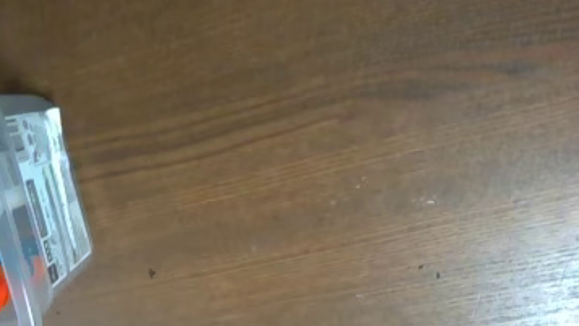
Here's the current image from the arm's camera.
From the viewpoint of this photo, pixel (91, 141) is 31 cm away.
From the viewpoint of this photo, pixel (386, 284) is 32 cm away.
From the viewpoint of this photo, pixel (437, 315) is 32 cm away.
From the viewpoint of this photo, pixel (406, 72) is 30 cm away.
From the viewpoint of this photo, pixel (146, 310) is 33 cm away.
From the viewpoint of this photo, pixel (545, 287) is 32 cm away.
